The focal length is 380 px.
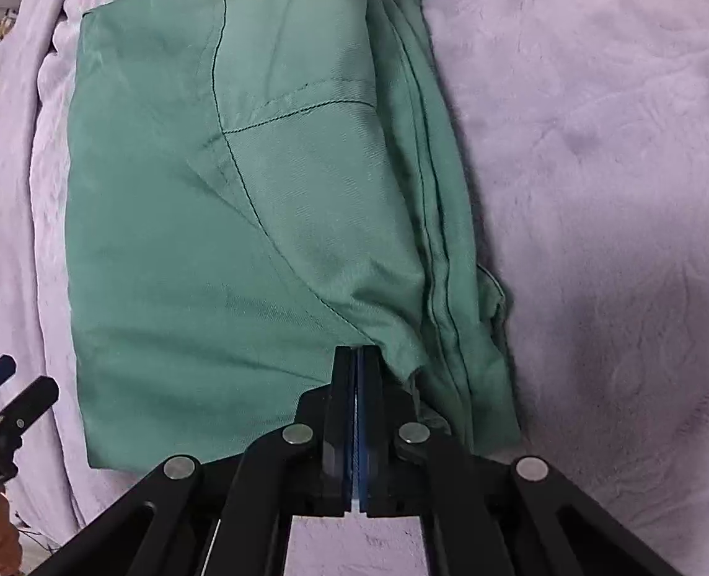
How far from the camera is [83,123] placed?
0.624 feet

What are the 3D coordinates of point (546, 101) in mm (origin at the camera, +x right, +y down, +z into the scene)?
(72, -68, 117)

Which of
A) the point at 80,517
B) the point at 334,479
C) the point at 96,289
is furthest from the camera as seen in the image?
the point at 80,517

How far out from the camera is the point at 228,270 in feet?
0.51

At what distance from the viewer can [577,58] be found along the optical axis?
0.11 meters

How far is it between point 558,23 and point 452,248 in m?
0.10

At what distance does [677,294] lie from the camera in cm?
9.6

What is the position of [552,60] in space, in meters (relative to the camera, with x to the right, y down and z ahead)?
(0.076, -0.086, 0.112)

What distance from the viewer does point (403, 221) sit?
0.392 feet

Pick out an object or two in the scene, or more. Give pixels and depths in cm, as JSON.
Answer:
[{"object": "green garment", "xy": [240, 211], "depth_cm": 15.3}]

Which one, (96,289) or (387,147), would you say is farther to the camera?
(96,289)

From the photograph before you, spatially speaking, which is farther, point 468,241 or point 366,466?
point 468,241

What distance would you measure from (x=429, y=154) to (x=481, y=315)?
59mm

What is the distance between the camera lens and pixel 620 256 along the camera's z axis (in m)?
0.11

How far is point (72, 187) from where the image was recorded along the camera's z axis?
19.9cm

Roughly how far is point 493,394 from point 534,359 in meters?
0.02

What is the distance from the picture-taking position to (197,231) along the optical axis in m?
0.16

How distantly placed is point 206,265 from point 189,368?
0.164 feet
